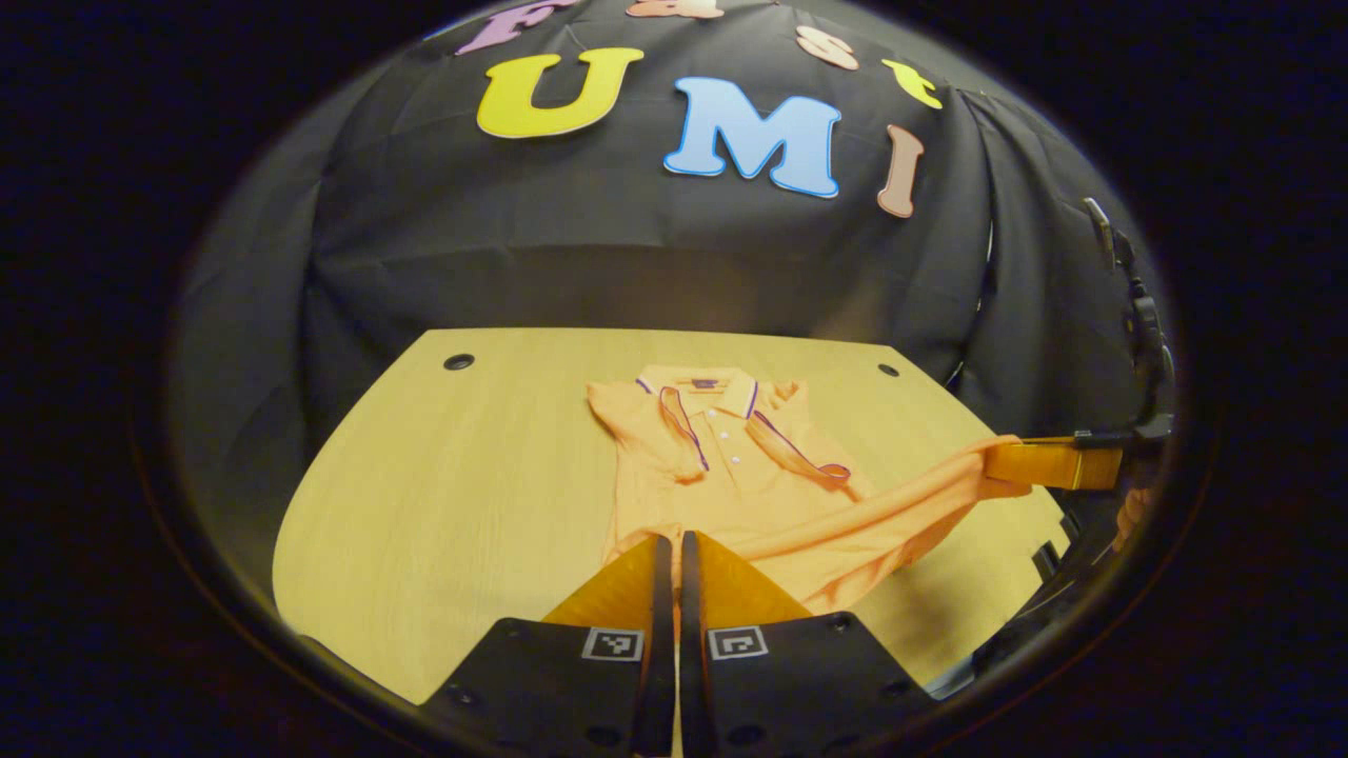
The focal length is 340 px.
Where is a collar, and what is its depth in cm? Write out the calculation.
Position in the image: (737, 398)
Endpoints: (637, 380), (756, 395)
Apparent size = √((756 - 637)² + (395 - 380)²) = 120 px
Real size ≈ 18.1 cm
Depth = focal length × real size / apparent size = 340 × 18.1 / 120 = 51.3 cm
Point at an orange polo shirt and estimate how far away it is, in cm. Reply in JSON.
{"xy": [732, 472], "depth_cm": 36.7}
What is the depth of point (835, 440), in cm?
44.0
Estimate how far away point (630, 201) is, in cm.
54.5
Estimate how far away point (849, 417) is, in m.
0.49
